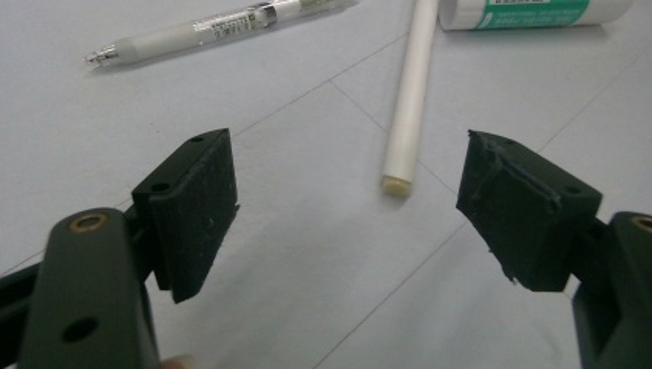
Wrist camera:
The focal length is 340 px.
Range to the pen at [223, 27], in metres? Digits only.
Answer: 0.173
I need the actual distance from the surface at [272, 266] to the surface at [163, 102], not the on-screen one. Measure in metres. Digits only.
Answer: 0.095
Compute the depth of the white stick at [408, 98] in camera coordinates. Measure in metres. Digits only.
Answer: 0.158
Need the camera-distance difference: the surface at [297, 67] minus the surface at [357, 298]. Measure in metres. Digits only.
Answer: 0.053
